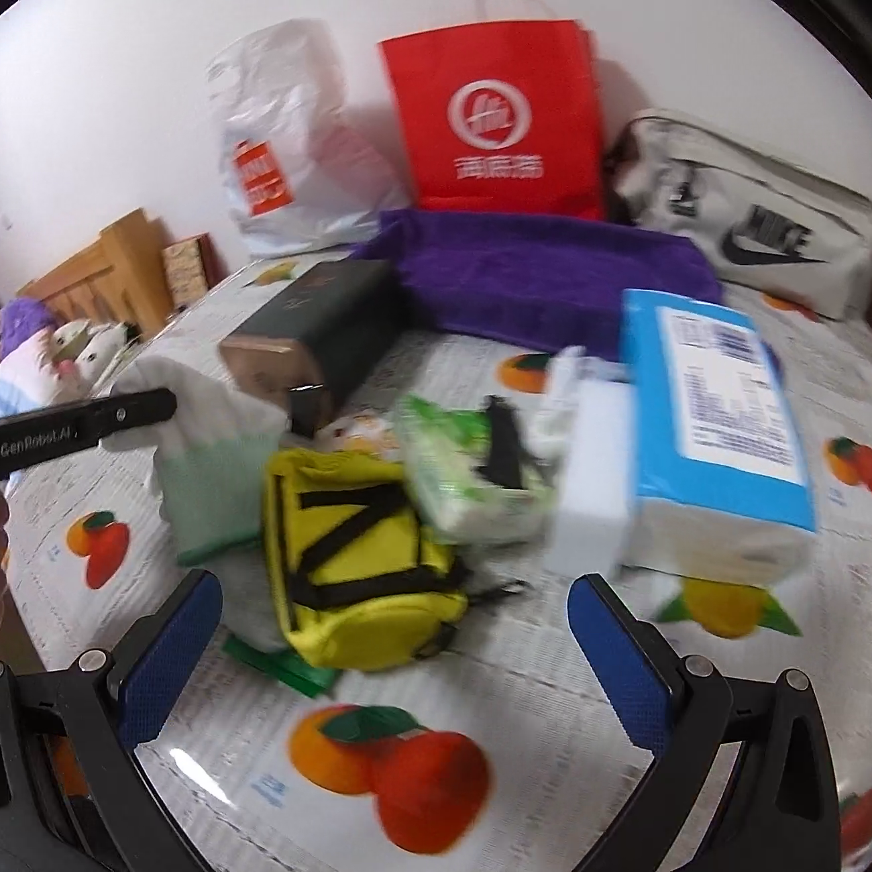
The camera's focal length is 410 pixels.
<question>If the blue tissue pack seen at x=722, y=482 started tipping sideways toward the yellow pouch, which side of the blue tissue pack, right or left as the camera sees it, would need a brace?
A: right
B: left</question>
<answer>B: left</answer>
<question>If the yellow pouch and the blue tissue pack traded places, would the yellow pouch end up to the left or right of the blue tissue pack?
A: left
B: right</question>
<answer>B: right</answer>
